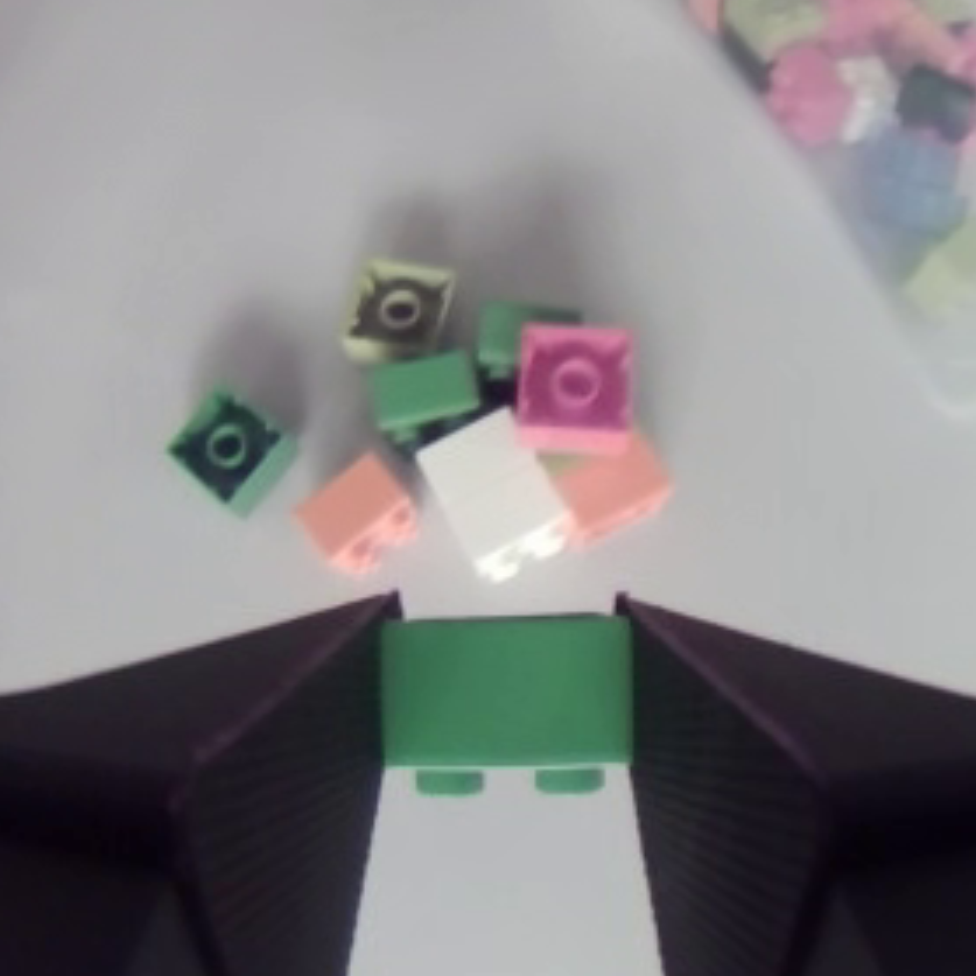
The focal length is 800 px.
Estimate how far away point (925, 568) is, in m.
0.252
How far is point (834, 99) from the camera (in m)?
0.263
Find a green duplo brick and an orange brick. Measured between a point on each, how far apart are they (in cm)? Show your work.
Green duplo brick: pixel (498, 330), depth ≈ 24.9 cm
Orange brick: pixel (358, 515), depth ≈ 22.9 cm
Offset in the image plane ≈ 6.9 cm
Depth offset = 24.9 - 22.9 = 2.0 cm
Straight-line distance = √(offset in the image plane² + depth offset²) = √(6.9² + 2.0²) = 7.2 cm
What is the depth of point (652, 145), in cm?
31.3
